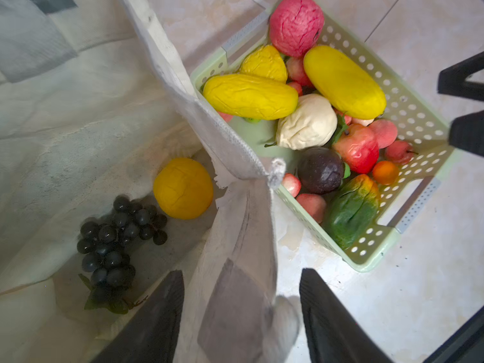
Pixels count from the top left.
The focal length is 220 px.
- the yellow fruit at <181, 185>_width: 6.9 centimeters
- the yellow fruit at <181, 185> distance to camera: 25.5 centimeters
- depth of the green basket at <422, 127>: 29.3 centimeters
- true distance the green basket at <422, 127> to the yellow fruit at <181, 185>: 32.5 centimeters
